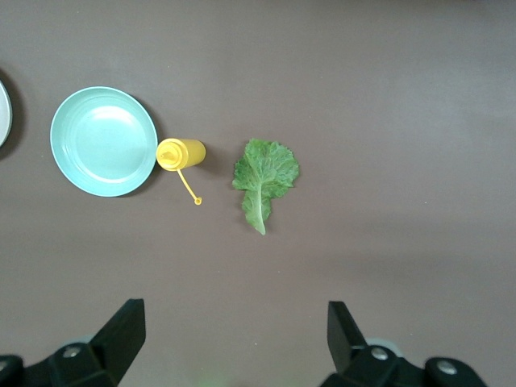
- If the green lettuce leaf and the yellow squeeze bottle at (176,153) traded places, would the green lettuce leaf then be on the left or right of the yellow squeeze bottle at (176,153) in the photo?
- left
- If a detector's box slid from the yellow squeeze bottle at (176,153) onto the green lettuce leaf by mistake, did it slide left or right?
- right
